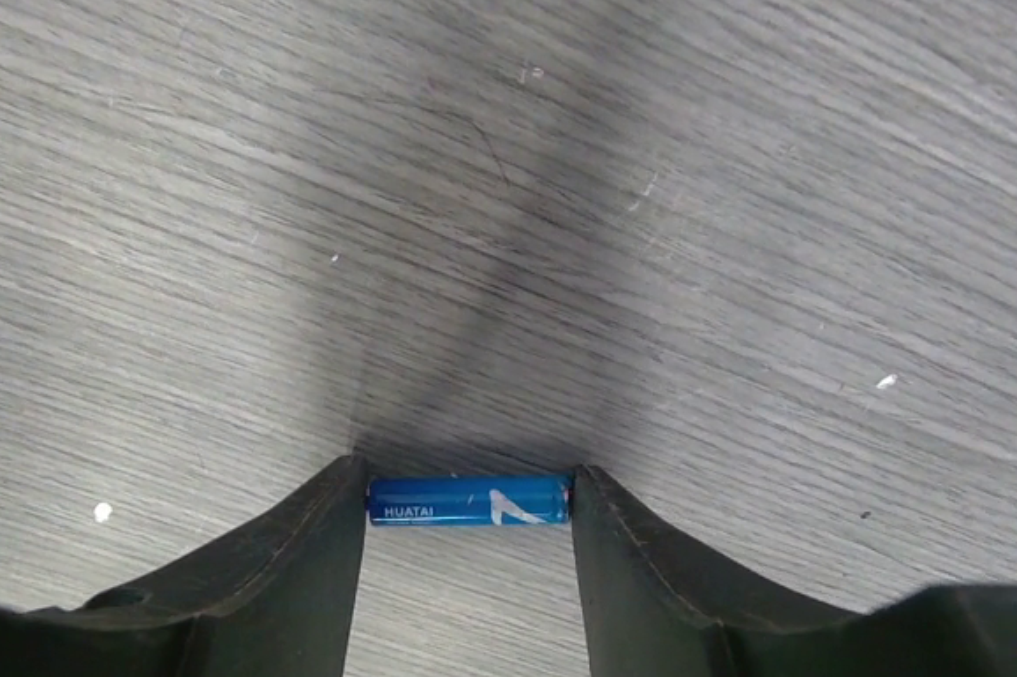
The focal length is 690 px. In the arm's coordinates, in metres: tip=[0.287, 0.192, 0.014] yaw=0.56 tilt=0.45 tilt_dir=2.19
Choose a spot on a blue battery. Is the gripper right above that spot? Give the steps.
Blue battery: at (498, 500)
Where the gripper would land: (466, 472)
Gap right in the picture ~ 0.007 m
Gap up in the picture ~ -0.002 m
Picture right, in the arm's axes = (cos(yaw), sin(yaw)) = (cos(0.56), sin(0.56)) = (0.847, 0.531)
Picture up, in the arm's axes = (-sin(yaw), cos(yaw)) = (-0.531, 0.847)
Move = gap right * picture right + gap up * picture up = 0.007 * (0.847, 0.531) + (-0.002) * (-0.531, 0.847) = (0.007, 0.002) m
Goal = tip + move = (0.287, 0.192) + (0.007, 0.002) = (0.294, 0.194) m
Distance to move = sqrt(0.007**2 + 0.002**2) = 0.007 m
Lined up (within 0.02 m)? 0.007 < 0.02, so yes
